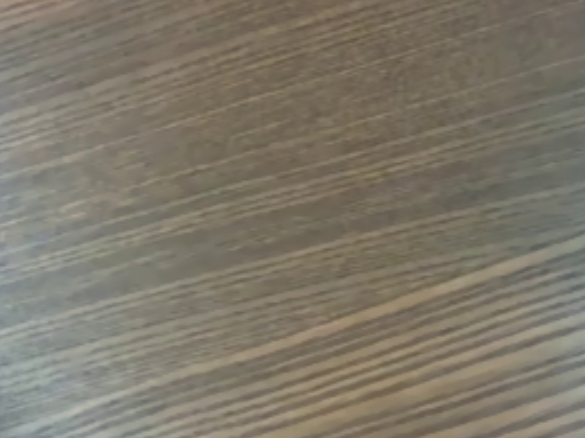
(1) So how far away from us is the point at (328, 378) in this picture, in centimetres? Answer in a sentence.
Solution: Measured from the camera, the point at (328, 378) is 24.6cm away.
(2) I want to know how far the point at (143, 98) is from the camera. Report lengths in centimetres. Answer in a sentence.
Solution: The point at (143, 98) has a depth from the camera of 23.2cm.
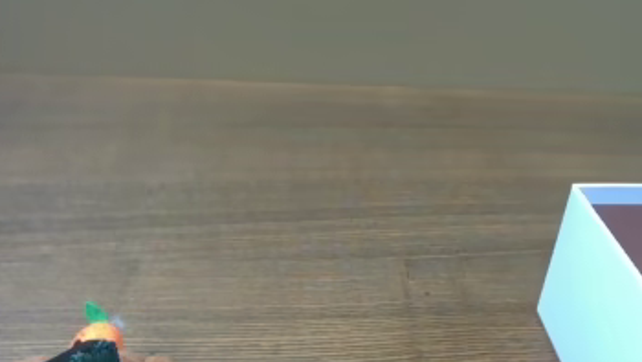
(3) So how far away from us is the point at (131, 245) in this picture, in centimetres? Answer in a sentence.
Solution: Measured from the camera, the point at (131, 245) is 39.9cm away.
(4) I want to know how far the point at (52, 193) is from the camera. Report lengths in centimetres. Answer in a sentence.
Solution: The point at (52, 193) has a depth from the camera of 44.7cm.
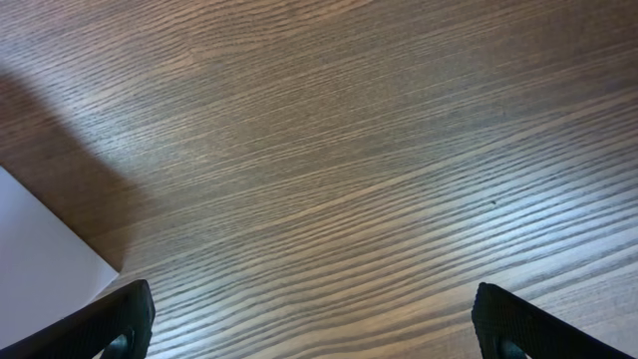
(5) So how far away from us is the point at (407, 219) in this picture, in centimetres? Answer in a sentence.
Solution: Measured from the camera, the point at (407, 219) is 25.0cm away.
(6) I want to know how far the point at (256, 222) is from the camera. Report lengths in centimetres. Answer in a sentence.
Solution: The point at (256, 222) has a depth from the camera of 24.6cm.
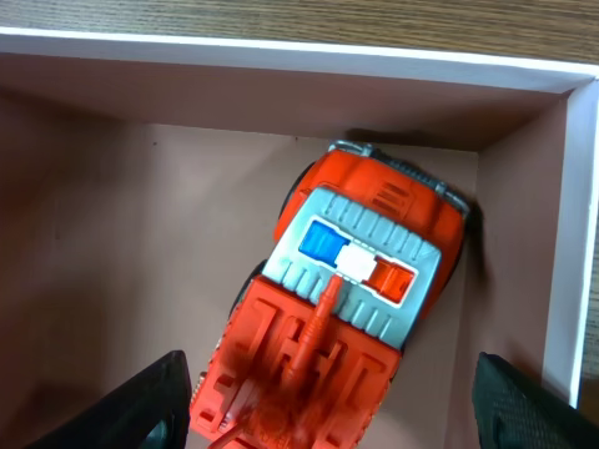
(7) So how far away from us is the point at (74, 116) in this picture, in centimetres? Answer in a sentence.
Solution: Measured from the camera, the point at (74, 116) is 18.7cm away.
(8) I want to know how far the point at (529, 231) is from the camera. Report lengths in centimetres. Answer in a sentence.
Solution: The point at (529, 231) has a depth from the camera of 10.4cm.
